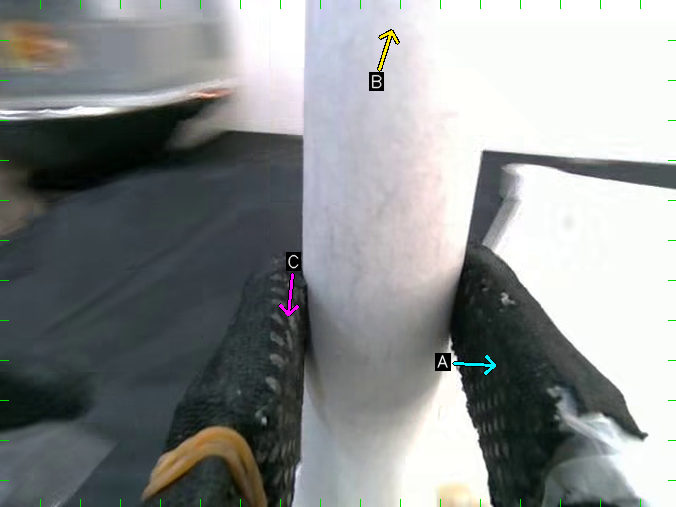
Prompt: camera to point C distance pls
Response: 74 mm.

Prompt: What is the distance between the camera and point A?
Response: 66 mm.

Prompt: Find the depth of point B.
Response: 60 mm.

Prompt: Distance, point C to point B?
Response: 47 mm.

